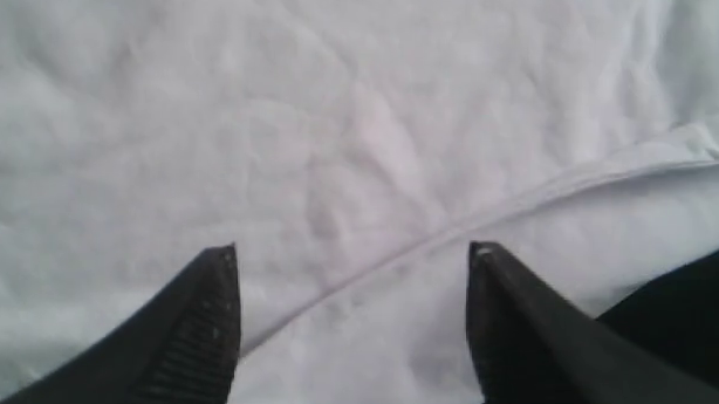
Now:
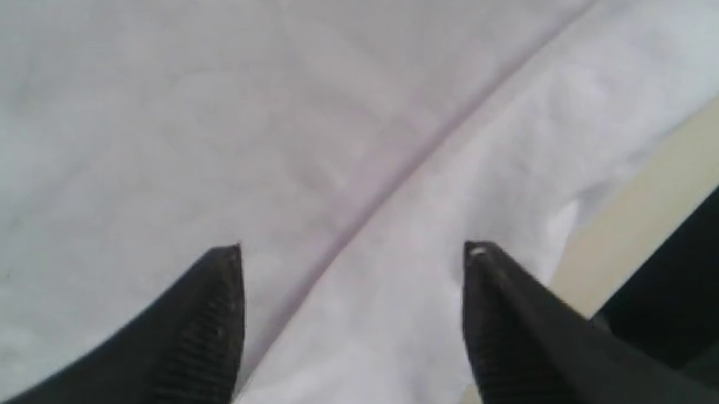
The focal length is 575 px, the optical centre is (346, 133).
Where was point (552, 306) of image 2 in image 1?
on the gripper
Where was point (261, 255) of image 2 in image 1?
[168, 244]
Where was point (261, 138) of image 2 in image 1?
[211, 129]
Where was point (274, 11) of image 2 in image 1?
[264, 21]
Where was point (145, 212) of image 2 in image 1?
[74, 161]
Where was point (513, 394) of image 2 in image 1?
on the gripper
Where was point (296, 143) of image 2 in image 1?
[241, 145]
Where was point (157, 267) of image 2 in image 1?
[62, 220]
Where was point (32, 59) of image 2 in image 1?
out of view
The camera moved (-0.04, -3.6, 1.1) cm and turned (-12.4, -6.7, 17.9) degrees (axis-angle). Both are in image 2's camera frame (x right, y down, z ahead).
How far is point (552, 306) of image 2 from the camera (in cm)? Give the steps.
Match in image 1: it moves with the camera, so can't triangulate
Depth by eye ≈ 8.9 cm
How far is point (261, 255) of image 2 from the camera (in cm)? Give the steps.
Match in image 1: (168, 244)
Lens distortion: small
Corrected for the turn = (168, 244) rotated by (12.4, 6.7, -17.9) degrees = (264, 155)
Shift in y = 155 − 255 = -100 px
Pixels from centre = 155 − 133 = 22 px
Depth = (focal length × move down − pixels from centre × move ahead) / shift = (575 × (-3.6) − 22 × 1.1) / (-100) = (-2070 − 24.2) / (-100) = -2094.2 / (-100) = 20.9 cm
